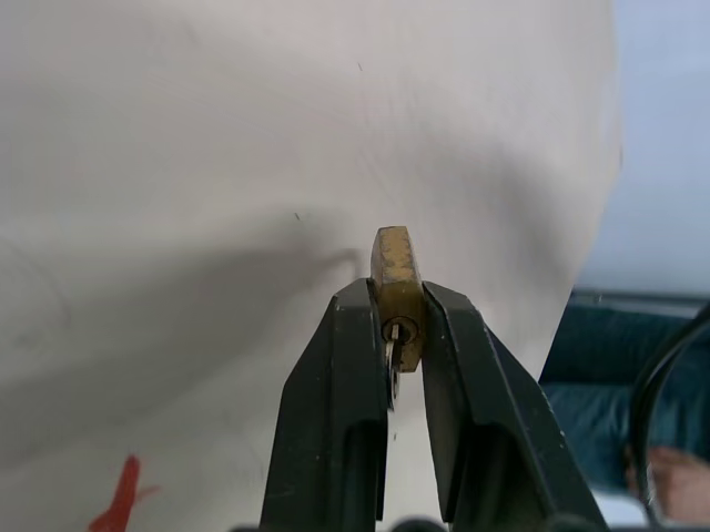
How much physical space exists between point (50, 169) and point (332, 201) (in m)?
0.07

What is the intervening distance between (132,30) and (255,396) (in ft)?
0.26

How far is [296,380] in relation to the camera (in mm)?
68

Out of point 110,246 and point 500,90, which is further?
point 500,90

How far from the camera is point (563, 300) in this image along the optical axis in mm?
323

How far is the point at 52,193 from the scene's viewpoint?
0.07m

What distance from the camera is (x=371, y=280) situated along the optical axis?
104mm

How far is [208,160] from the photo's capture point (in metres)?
0.09

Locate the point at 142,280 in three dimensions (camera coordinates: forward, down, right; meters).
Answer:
(0.080, 0.002, -0.039)

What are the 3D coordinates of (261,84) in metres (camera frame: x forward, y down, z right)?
(0.101, -0.042, -0.022)

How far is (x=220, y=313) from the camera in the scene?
3.68 inches

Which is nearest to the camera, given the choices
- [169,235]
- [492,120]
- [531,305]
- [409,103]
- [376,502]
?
[376,502]

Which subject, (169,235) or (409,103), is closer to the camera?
(169,235)

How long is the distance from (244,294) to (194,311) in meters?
0.01

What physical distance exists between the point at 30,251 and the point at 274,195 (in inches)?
2.02

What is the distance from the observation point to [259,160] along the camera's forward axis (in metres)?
0.10

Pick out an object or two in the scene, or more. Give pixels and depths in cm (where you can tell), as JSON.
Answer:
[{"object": "key", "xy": [393, 356]}, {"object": "padlock", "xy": [397, 290], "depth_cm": 9.0}]

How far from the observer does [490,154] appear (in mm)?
214
